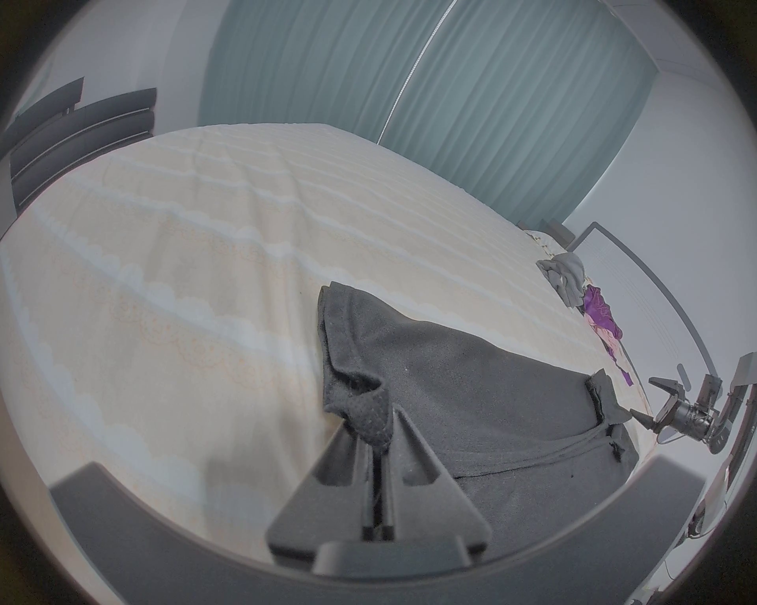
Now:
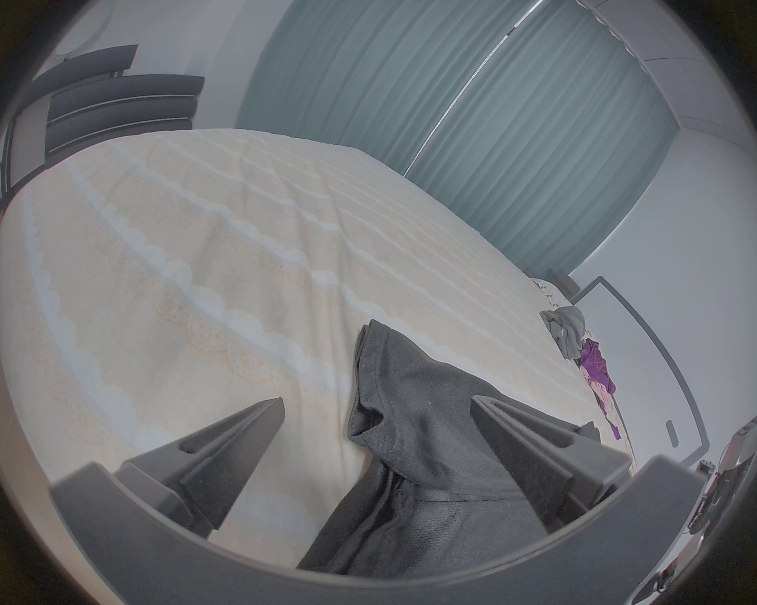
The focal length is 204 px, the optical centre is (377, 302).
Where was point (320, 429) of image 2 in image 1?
[278, 408]
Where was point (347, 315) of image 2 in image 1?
[306, 282]
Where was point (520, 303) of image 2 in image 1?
[513, 255]
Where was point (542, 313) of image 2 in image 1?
[538, 263]
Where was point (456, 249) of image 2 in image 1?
[437, 206]
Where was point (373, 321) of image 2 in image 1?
[333, 283]
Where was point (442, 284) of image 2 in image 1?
[422, 241]
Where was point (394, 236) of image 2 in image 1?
[364, 199]
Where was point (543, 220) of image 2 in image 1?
[528, 170]
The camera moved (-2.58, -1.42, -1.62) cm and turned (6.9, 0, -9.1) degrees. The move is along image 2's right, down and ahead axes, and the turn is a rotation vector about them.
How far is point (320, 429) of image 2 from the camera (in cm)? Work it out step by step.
Same point in image 1: (278, 408)
Lens distortion: too large to triangulate
Estimated depth ≈ 9.7 cm
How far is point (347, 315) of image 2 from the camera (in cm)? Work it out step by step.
Same point in image 1: (306, 282)
Lens distortion: small
Corrected for the turn = (306, 282) rotated by (-6.9, 0, 9.1) degrees = (309, 296)
Disparity in x = 309 - 347 = -38 px
Pixels from centre = 309 - 377 = -68 px
Depth = (focal length × move right - pixels from centre × move ahead) / disparity = (204 × (-2.58) - (-68) × (-1.62)) / (-38) = (-526.32 - 110.16) / (-38) = -636.48 / (-38) = 16.7 cm
